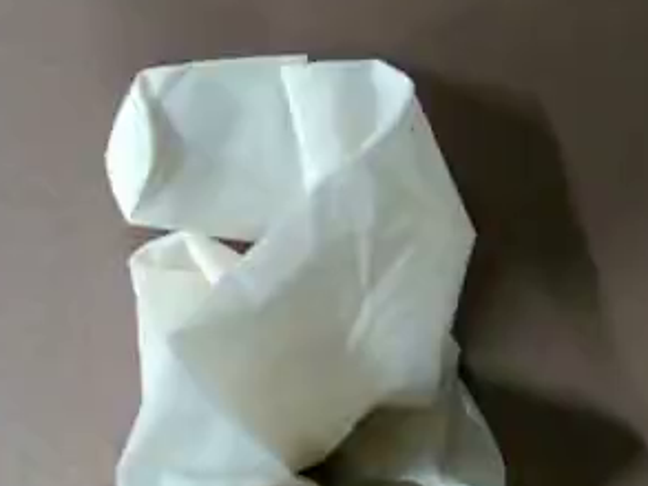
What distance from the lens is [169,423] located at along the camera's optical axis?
11.7cm

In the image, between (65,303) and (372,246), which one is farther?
(65,303)

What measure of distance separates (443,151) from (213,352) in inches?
2.26

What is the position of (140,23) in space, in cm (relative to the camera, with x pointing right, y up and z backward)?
(-3.2, 3.8, -14.4)

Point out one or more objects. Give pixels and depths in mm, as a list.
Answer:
- gloves [304, 303]: 126 mm

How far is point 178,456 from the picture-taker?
11.4 cm

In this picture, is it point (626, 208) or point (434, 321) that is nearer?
point (434, 321)

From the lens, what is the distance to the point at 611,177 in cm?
15.5

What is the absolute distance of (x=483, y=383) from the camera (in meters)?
0.165

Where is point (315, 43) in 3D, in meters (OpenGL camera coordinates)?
(-0.002, 0.035, -0.146)

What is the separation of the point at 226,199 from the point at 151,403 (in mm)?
36

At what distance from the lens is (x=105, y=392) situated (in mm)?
161

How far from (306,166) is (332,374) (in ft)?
0.106

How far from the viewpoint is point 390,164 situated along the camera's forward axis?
12.7 centimetres

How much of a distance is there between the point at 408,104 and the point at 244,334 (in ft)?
0.140

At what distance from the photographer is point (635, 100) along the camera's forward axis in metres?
0.152

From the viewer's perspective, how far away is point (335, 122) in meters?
0.131
